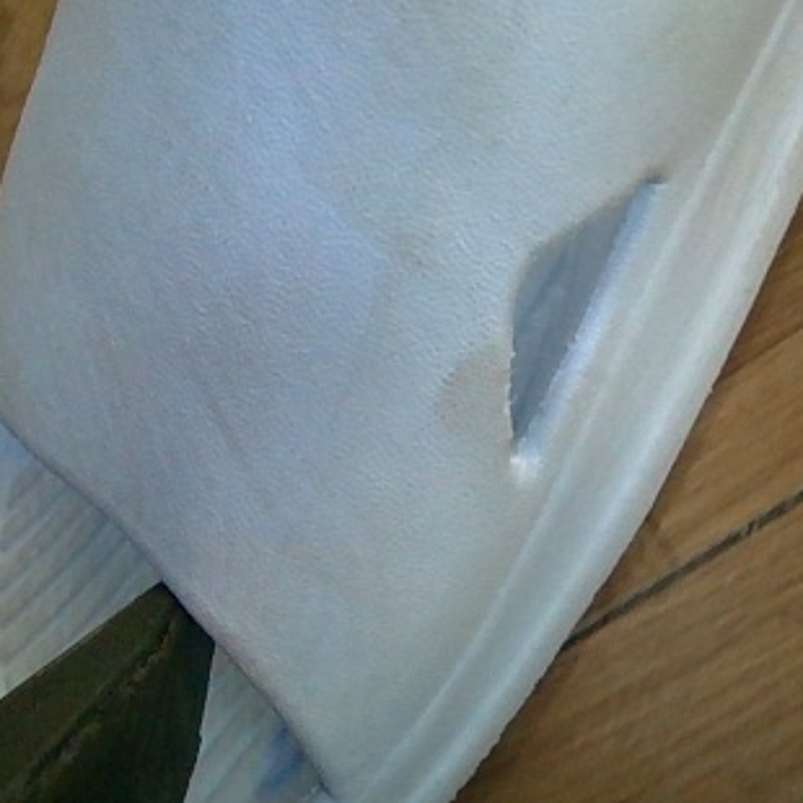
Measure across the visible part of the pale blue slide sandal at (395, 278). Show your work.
True span: about 7.7 cm
Endpoints: (26, 105), (694, 418)
Span in pixels = sqrt((694 - 26)^2 + (418 - 105)^2) = 738 px
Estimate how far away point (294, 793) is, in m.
0.11
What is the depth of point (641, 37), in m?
0.10
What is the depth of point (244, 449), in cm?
9.5
